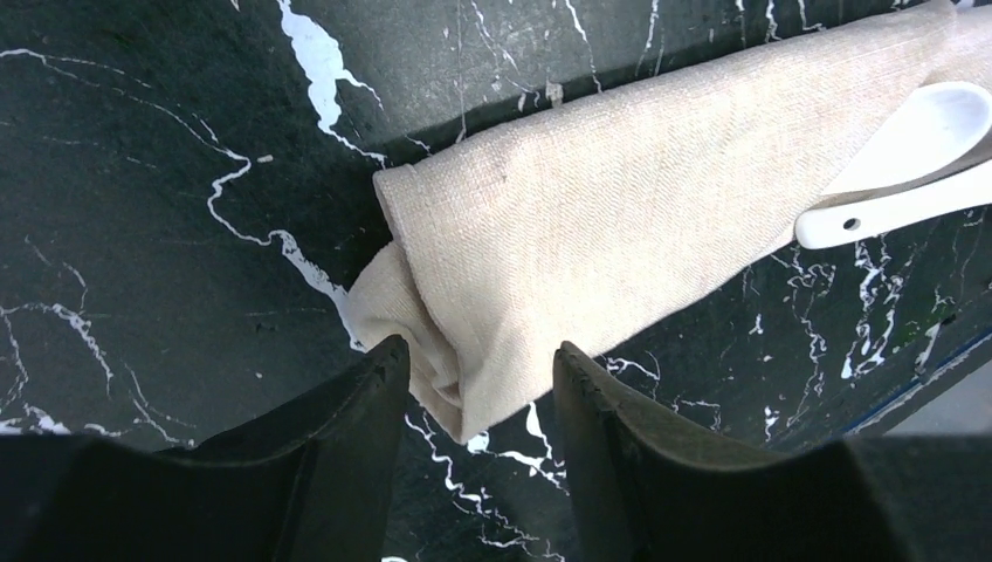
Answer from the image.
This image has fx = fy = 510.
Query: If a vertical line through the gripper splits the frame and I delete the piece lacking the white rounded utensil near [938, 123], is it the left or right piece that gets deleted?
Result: left
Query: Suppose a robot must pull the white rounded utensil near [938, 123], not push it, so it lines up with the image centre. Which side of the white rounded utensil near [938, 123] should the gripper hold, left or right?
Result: left
